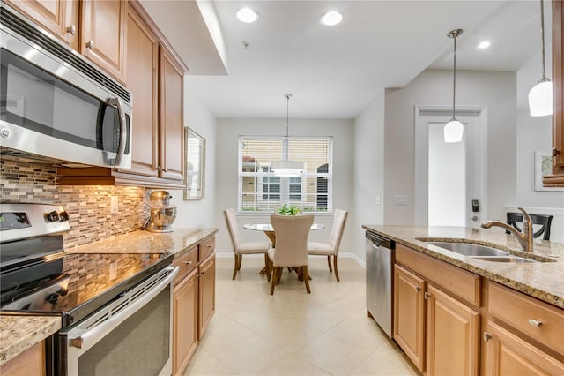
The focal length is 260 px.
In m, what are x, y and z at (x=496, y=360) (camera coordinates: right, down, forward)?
(0.88, 0.71, 1.08)

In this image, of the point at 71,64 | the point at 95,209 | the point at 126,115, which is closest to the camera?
the point at 71,64

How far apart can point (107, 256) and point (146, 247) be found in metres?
0.25

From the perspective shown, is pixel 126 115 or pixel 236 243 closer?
pixel 126 115

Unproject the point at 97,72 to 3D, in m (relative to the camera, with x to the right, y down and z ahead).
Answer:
(-0.83, -0.52, 1.19)

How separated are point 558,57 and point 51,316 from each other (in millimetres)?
2099

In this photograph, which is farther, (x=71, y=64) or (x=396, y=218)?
(x=396, y=218)

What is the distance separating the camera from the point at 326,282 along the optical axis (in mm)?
3527

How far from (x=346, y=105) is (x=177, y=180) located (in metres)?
3.03

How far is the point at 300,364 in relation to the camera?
1879 mm

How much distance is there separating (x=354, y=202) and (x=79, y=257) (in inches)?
169

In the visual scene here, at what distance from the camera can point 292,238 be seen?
10.1 ft

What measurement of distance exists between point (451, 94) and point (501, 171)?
120 centimetres

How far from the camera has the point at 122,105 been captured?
1.35 meters

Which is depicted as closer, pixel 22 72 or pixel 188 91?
pixel 22 72

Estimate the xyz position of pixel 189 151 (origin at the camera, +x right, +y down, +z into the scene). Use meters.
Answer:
(-1.22, -0.48, 3.44)

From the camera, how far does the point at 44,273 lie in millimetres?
1027

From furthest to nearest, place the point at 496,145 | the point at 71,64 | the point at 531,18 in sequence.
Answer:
1. the point at 496,145
2. the point at 531,18
3. the point at 71,64

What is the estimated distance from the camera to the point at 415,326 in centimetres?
172

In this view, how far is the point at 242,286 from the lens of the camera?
3.38 m

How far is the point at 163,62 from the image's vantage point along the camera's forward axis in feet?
6.39

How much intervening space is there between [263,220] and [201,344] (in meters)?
3.00

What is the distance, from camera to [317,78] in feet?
10.7
